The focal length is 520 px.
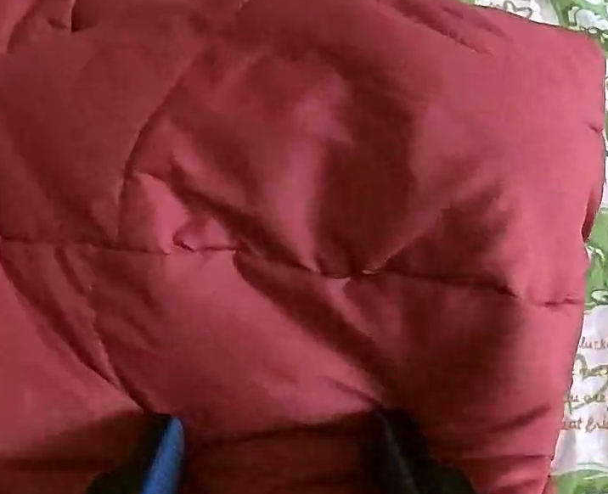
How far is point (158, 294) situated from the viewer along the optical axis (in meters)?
0.106

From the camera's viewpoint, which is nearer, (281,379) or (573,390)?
(281,379)

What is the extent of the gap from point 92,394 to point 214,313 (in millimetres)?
33

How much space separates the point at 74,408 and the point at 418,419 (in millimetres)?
74

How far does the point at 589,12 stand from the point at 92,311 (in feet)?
0.887

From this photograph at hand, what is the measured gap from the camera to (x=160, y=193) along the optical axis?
0.364ft

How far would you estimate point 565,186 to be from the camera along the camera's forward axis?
10.8cm

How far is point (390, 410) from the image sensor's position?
0.101 metres

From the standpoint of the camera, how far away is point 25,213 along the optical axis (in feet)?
0.389

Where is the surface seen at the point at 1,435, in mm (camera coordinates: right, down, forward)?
(-67, 41, 96)

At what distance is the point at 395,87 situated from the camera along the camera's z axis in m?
0.106

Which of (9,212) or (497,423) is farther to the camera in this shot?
(9,212)

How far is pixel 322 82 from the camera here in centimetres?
11.1

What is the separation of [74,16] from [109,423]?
0.622 ft

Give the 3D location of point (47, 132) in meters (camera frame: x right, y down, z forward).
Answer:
(-0.065, -0.031, 0.121)

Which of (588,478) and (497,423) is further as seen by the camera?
(588,478)

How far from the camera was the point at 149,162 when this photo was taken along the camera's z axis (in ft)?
0.368

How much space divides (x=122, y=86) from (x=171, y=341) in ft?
0.211

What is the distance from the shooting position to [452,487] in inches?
3.19

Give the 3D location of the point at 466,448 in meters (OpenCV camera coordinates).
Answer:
(0.033, 0.040, 0.096)

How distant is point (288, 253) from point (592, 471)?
0.102m
